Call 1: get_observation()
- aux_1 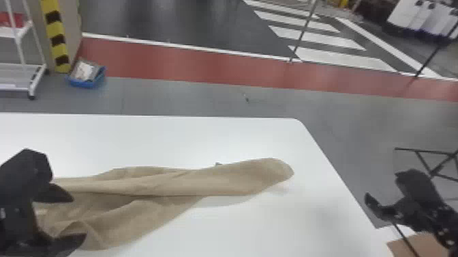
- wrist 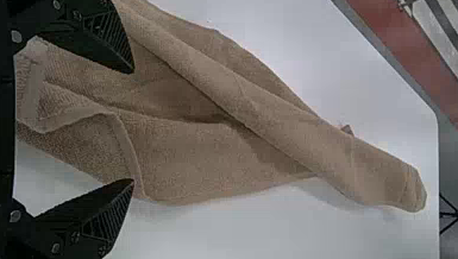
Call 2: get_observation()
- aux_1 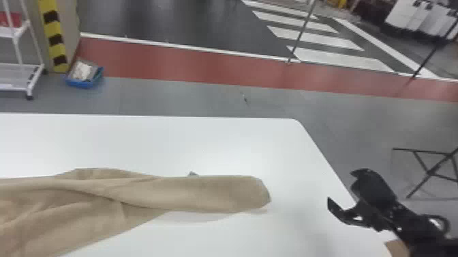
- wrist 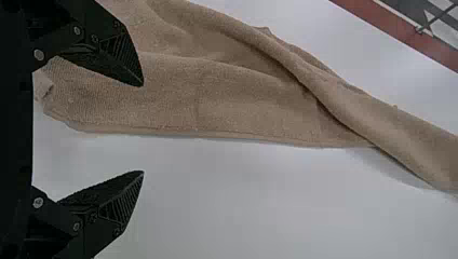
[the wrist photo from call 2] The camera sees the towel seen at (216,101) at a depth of 12 in.
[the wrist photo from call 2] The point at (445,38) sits 125 in from the camera.
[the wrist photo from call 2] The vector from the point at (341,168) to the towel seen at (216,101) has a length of 9 in.
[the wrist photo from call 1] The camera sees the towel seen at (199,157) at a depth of 11 in.
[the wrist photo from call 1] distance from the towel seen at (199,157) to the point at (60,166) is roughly 5 in
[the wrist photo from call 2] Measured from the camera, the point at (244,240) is 10 in away.
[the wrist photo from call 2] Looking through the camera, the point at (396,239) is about 13 in away.
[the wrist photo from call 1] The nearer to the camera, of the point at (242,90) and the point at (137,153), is the point at (137,153).
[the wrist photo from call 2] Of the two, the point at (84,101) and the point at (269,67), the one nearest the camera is the point at (84,101).
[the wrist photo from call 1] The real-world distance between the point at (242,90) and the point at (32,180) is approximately 8 in.
